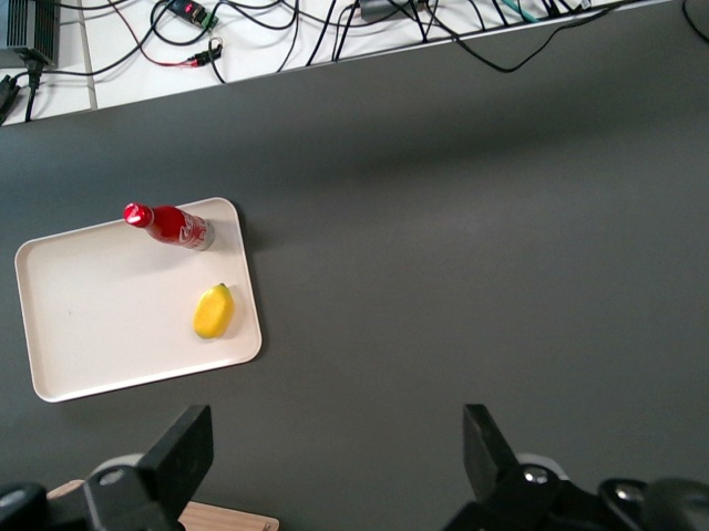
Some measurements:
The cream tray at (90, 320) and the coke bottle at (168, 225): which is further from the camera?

cream tray

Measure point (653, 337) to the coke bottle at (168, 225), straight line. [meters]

0.728

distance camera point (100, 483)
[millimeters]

94

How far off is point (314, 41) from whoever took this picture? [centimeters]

71.0

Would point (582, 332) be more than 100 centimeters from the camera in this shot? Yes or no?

no

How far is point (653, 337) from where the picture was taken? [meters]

0.656

